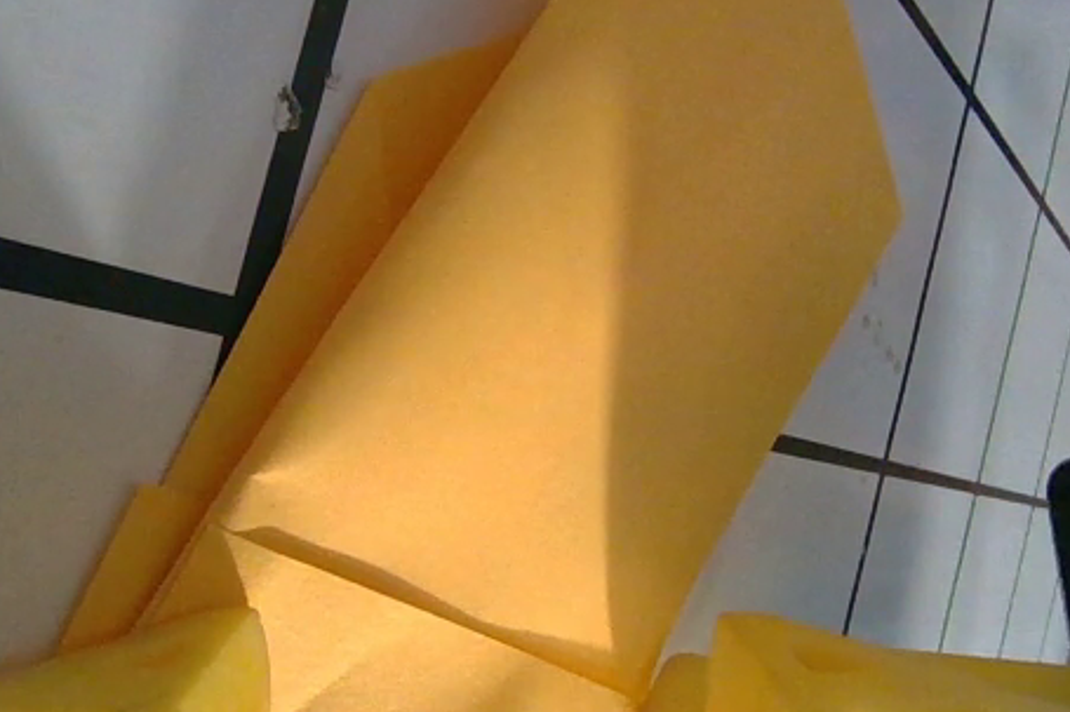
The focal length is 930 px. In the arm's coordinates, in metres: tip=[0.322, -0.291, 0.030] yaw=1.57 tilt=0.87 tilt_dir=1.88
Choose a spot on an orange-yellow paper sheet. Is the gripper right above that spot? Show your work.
Orange-yellow paper sheet: at (480, 473)
Where the gripper would land: (371, 598)
Offset right in the picture ≈ 0.017 m
Offset up in the picture ≈ 0.010 m
Picture right, in the arm's axes = (cos(yaw), sin(yaw)) = (cos(1.57), sin(1.57)) = (0.001, 1.000)
Picture up, in the arm's axes = (-sin(yaw), cos(yaw)) = (-1.000, 0.001)
Move = offset right × picture right + offset up × picture up = 0.017 × (0.001, 1.000) + 0.010 × (-1.000, 0.001) = (-0.010, 0.017) m
Target = tip + move = (0.322, -0.291) + (-0.010, 0.017) = (0.312, -0.274) m
Length of the move = √((-0.010)² + 0.017²) = 0.01972 m
Lined up (within 0.02 m)? 0.01972 < 0.02, so yes
